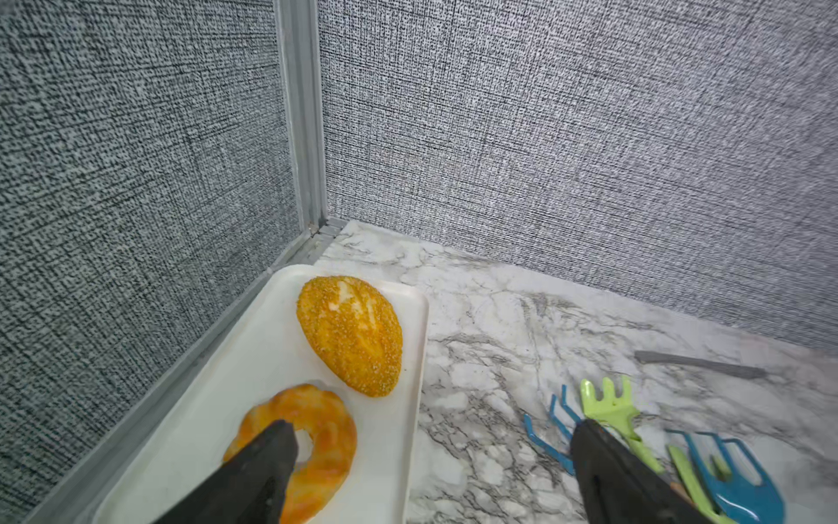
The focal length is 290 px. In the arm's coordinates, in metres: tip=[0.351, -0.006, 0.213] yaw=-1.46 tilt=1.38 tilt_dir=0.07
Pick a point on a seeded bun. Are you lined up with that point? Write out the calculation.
Seeded bun: pixel (352, 333)
Spot straight below the gripper: below the picture
Gap right in the picture ≈ -0.048 m
Gap up in the picture ≈ 0.153 m
Picture right, in the arm's axes = (cos(yaw), sin(yaw)) = (cos(-1.46), sin(-1.46)) = (0.111, -0.994)
Picture up, in the arm's axes = (-sin(yaw), cos(yaw)) = (0.994, 0.111)
Move = gap right × picture right + gap up × picture up = -0.048 × (0.111, -0.994) + 0.153 × (0.994, 0.111) = (0.147, 0.065) m
Goal = tip + move = (0.351, -0.006) + (0.147, 0.065) = (0.498, 0.059) m
Distance to move = √(0.147² + 0.065²) = 0.161 m
Lined up (within 0.02 m)? 0.161 ≥ 0.02, so no
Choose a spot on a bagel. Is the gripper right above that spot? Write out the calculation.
Bagel: pixel (326, 435)
Spot straight below the gripper: below the picture
Gap right in the picture ≈ -0.052 m
Gap up in the picture ≈ 0.071 m
Picture right, in the arm's axes = (cos(yaw), sin(yaw)) = (cos(-1.46), sin(-1.46)) = (0.111, -0.994)
Picture up, in the arm's axes = (-sin(yaw), cos(yaw)) = (0.994, 0.111)
Move = gap right × picture right + gap up × picture up = -0.052 × (0.111, -0.994) + 0.071 × (0.994, 0.111) = (0.065, 0.060) m
Goal = tip + move = (0.351, -0.006) + (0.065, 0.060) = (0.416, 0.054) m
Distance to move = √(0.065² + 0.060²) = 0.088 m
Lined up (within 0.02 m)? 0.088 ≥ 0.02, so no
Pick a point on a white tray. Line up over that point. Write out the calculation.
White tray: pixel (255, 359)
Spot straight below the gripper: below the picture
Gap right in the picture ≈ -0.149 m
Gap up in the picture ≈ 0.146 m
Picture right, in the arm's axes = (cos(yaw), sin(yaw)) = (cos(-1.46), sin(-1.46)) = (0.111, -0.994)
Picture up, in the arm's axes = (-sin(yaw), cos(yaw)) = (0.994, 0.111)
Move = gap right × picture right + gap up × picture up = -0.149 × (0.111, -0.994) + 0.146 × (0.994, 0.111) = (0.129, 0.164) m
Goal = tip + move = (0.351, -0.006) + (0.129, 0.164) = (0.480, 0.158) m
Distance to move = √(0.129² + 0.164²) = 0.209 m
Lined up before moving (within 0.02 m)? 0.209 ≥ 0.02, so no
